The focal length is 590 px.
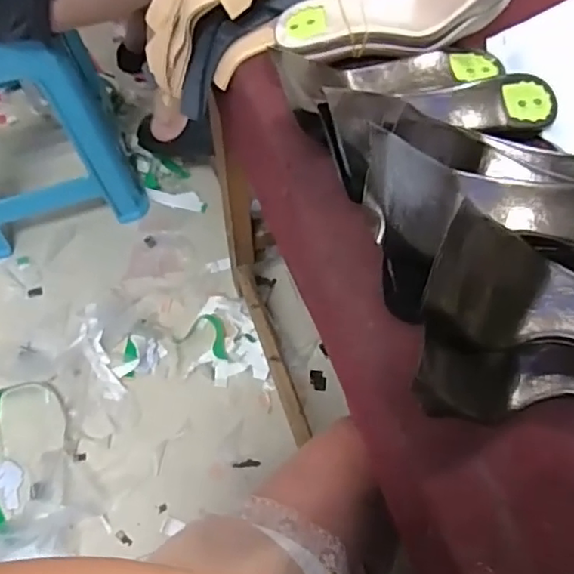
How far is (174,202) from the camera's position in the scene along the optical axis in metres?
1.342

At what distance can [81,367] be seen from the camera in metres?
1.166

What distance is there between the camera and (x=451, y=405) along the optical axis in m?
0.384

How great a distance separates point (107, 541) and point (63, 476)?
0.467 ft

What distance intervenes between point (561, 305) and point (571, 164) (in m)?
0.138

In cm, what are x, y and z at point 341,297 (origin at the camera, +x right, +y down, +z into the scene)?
(4.4, 1.1, 48.8)

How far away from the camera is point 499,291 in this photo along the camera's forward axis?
0.400 meters

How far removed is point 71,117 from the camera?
1124 millimetres

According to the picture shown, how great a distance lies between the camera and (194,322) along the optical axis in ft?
3.988

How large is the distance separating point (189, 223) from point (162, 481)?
1.861 feet

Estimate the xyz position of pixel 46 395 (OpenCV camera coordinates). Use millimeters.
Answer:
(-470, 215, 1141)

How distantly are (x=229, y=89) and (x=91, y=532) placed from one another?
80.6 cm

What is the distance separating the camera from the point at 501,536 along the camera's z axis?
394mm

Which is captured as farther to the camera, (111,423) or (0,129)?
(0,129)

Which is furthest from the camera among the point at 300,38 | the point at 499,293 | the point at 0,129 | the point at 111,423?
the point at 0,129

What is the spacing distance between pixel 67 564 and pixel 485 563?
0.887 ft

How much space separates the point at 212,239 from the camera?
1325 mm

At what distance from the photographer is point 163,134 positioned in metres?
1.221

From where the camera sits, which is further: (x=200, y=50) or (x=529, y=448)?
(x=200, y=50)

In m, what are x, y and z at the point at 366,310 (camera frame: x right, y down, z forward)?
(0.062, 0.020, 0.463)

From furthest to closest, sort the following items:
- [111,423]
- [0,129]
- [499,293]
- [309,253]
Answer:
1. [0,129]
2. [111,423]
3. [309,253]
4. [499,293]

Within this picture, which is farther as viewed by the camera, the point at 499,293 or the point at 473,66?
the point at 473,66

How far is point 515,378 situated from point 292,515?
22.2 cm
